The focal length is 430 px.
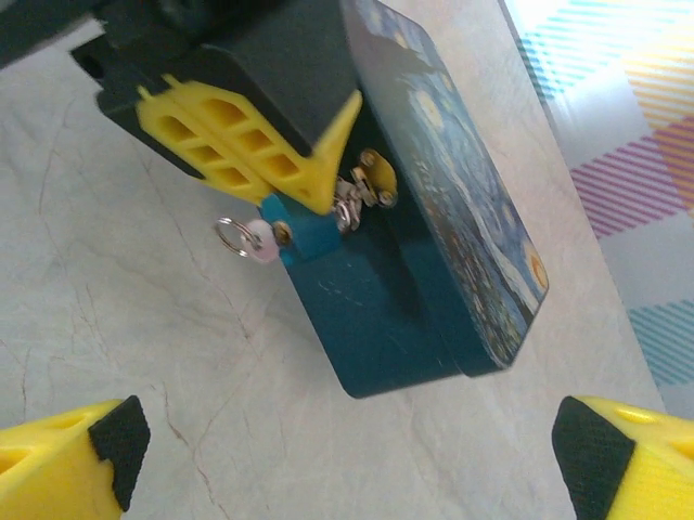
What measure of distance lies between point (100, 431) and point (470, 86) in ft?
1.39

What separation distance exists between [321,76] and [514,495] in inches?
11.77

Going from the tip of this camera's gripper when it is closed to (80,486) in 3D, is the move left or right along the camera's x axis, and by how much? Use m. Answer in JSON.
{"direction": "left", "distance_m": 0.047}

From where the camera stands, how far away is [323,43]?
0.12 metres

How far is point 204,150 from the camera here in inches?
5.11

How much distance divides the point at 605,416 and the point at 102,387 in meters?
0.18

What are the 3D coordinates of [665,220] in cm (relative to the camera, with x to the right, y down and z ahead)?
(33.7, -4.3, 43.9)

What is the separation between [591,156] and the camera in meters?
0.48

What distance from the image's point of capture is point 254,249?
12.9 centimetres

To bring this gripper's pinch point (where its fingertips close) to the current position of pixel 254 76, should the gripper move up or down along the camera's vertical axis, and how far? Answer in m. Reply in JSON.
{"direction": "up", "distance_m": 0.076}

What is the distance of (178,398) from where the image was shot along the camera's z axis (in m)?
0.19

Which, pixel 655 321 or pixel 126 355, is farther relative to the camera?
pixel 655 321

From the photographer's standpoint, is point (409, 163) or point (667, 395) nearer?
point (409, 163)

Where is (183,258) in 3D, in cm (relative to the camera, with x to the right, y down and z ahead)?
(-7.8, -0.2, 20.9)

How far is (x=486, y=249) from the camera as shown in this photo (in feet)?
0.63

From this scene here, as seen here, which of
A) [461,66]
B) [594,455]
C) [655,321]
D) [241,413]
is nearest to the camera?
[594,455]

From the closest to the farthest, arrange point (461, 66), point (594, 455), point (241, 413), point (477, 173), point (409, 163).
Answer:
1. point (594, 455)
2. point (409, 163)
3. point (241, 413)
4. point (477, 173)
5. point (461, 66)

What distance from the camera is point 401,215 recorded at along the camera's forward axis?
6.41 inches

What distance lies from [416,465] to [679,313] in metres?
0.37

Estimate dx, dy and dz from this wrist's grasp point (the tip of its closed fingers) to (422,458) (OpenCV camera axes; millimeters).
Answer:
(47, 83, 161)

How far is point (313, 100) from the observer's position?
0.11 m

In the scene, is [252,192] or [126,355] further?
[126,355]

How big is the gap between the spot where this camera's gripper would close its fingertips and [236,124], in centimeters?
7.9

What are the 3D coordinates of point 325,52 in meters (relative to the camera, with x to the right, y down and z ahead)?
(-0.004, -0.058, 0.118)

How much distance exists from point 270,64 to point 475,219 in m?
0.13

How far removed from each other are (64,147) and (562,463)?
22.3 centimetres

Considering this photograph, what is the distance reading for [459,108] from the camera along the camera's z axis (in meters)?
0.24
